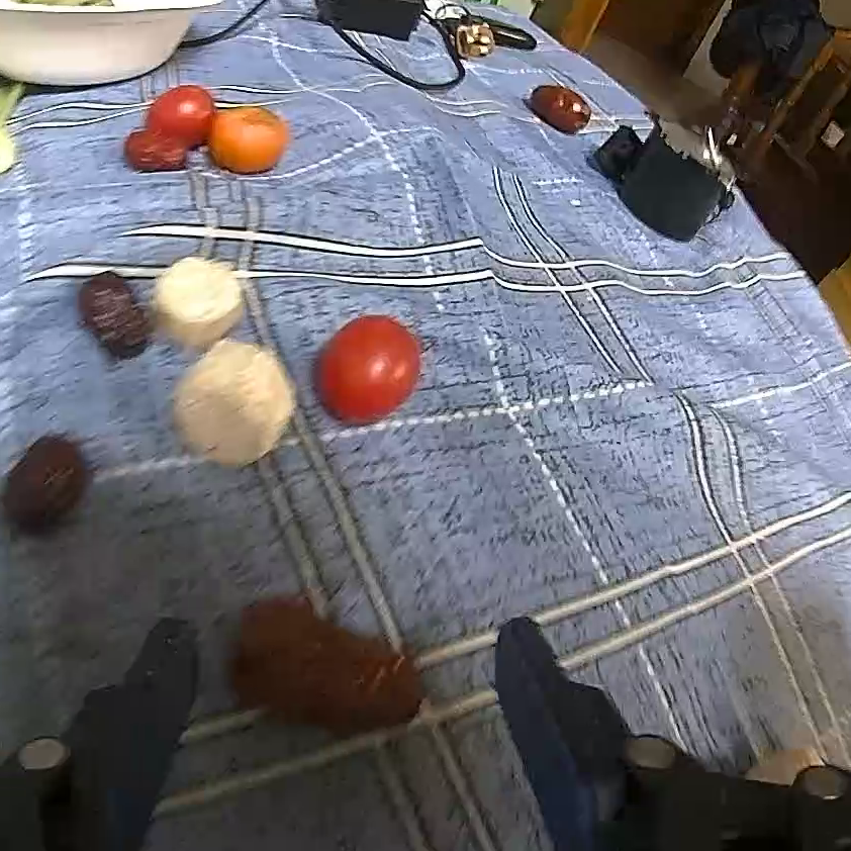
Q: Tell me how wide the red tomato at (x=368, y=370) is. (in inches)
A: 1.4 in
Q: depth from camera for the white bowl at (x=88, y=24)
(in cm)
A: 20.9 cm
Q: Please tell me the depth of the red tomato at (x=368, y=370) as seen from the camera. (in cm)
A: 17.4 cm
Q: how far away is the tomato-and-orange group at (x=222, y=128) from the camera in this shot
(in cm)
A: 22.9 cm
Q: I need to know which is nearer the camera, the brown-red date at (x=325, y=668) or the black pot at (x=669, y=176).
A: the brown-red date
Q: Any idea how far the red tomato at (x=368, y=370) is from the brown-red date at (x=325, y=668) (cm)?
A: 8.3 cm
